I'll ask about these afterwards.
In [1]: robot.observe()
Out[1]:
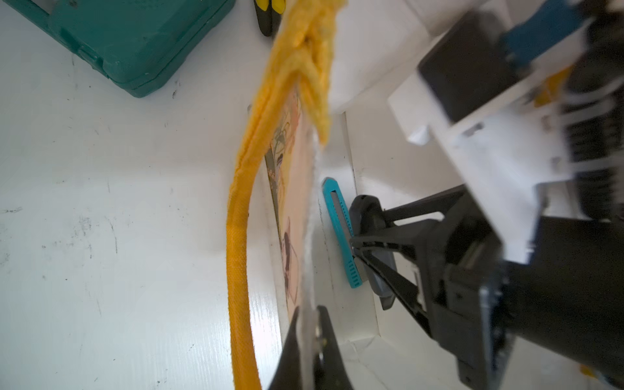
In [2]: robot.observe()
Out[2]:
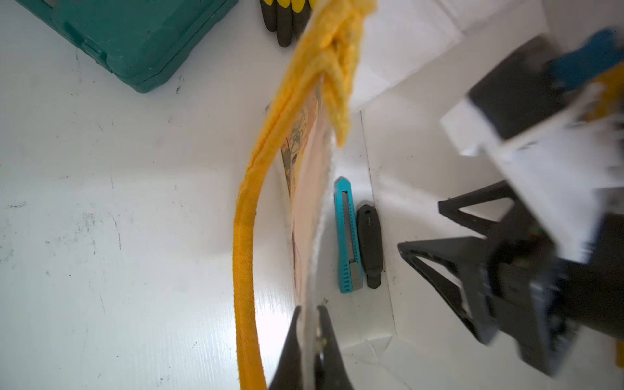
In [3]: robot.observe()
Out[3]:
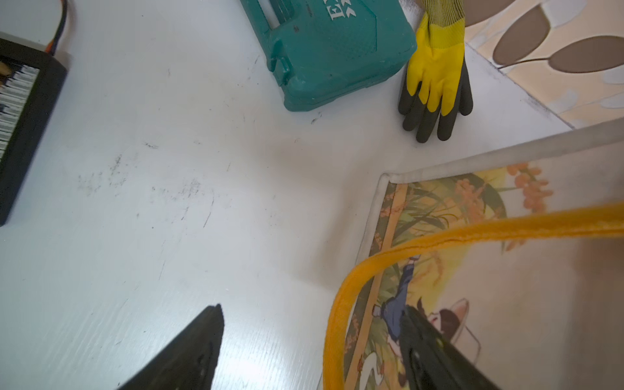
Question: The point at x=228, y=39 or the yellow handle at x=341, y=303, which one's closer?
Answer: yellow handle at x=341, y=303

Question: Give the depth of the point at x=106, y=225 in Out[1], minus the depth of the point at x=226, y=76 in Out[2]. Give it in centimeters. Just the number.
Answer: -4.1

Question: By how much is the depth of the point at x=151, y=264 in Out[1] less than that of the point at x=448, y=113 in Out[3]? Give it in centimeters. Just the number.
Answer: 8.1

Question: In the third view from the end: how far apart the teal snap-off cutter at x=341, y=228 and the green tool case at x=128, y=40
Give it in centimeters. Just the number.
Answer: 28.6

